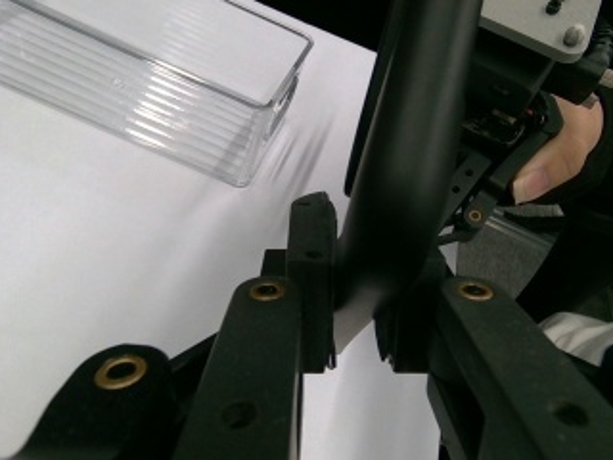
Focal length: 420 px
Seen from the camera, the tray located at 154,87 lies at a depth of 328 millimetres.
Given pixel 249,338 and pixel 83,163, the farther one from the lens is pixel 83,163.
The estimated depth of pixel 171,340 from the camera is 227 millimetres.
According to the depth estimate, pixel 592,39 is 151 millimetres from the camera.
